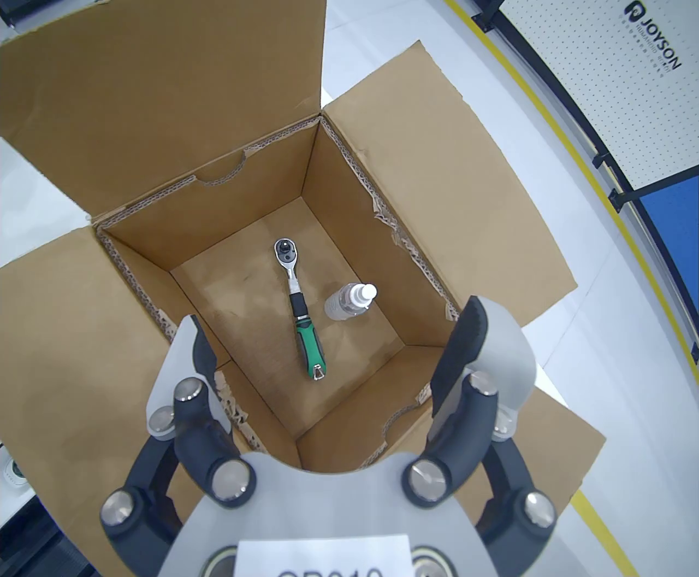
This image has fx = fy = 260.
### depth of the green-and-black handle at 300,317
36.6 cm

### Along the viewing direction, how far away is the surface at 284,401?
36.0 cm

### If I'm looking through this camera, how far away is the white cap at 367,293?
27.6 cm

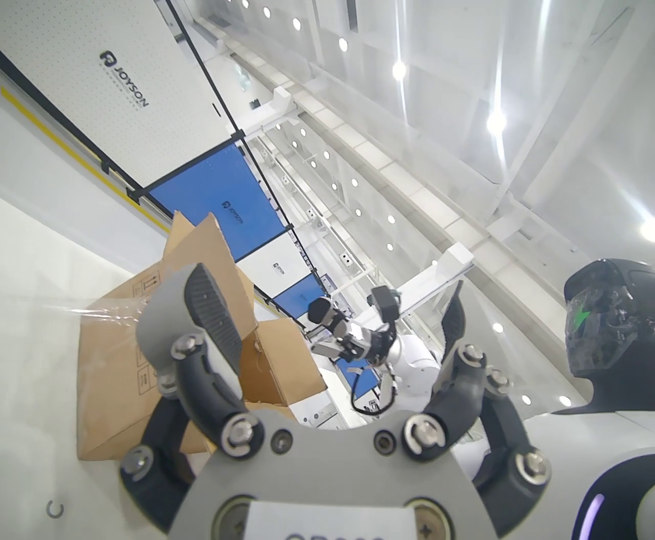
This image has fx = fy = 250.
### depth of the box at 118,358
30.0 cm

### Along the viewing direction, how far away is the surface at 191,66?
170.8 cm

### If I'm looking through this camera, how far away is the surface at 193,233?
38.9 cm

